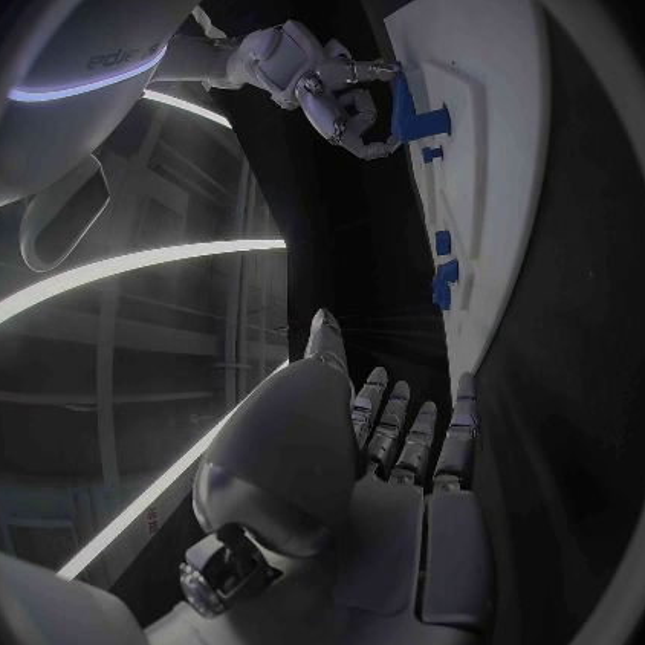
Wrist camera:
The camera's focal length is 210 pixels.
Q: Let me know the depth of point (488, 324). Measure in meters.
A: Roughly 0.113m from the viewpoint.
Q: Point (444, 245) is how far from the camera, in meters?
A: Point (444, 245) sits about 0.176m away.
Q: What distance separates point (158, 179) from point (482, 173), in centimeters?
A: That's roughly 303.3cm.
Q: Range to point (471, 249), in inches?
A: Its depth is about 4.6in.
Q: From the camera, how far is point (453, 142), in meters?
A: Maybe 0.105m.
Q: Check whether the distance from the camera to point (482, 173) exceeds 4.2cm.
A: Yes.
